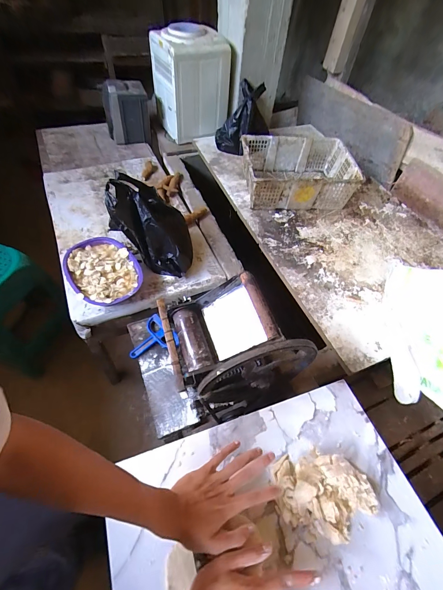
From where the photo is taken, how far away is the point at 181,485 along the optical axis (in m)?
0.438

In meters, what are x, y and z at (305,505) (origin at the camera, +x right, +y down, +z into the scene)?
(0.132, 0.333, 0.455)

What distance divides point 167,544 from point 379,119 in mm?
1716

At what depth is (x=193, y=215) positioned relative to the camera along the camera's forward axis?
4.165 feet

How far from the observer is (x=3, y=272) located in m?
1.104

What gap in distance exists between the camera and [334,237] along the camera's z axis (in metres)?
1.221

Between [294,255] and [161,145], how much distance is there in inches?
44.43

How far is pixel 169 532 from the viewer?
0.393m

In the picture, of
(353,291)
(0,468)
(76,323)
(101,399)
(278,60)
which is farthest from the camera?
(278,60)

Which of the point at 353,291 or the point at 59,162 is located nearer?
the point at 353,291

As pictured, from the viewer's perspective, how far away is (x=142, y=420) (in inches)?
51.84

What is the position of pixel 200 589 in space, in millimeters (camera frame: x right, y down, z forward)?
(-27, 369, 362)

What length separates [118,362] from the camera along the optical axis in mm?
1396

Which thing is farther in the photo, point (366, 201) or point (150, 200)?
point (366, 201)

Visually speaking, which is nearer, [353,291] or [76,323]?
[76,323]

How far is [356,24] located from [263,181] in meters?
1.094

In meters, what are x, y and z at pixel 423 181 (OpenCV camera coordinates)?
(0.909, -0.513, 1.299)

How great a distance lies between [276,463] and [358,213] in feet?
3.893

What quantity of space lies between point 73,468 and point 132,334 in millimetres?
590

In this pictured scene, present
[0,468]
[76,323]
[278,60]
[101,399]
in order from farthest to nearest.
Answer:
[278,60]
[101,399]
[76,323]
[0,468]

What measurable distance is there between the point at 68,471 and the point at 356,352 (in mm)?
817

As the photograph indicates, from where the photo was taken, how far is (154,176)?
149.2 centimetres

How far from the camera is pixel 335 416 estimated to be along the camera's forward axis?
57.0 cm
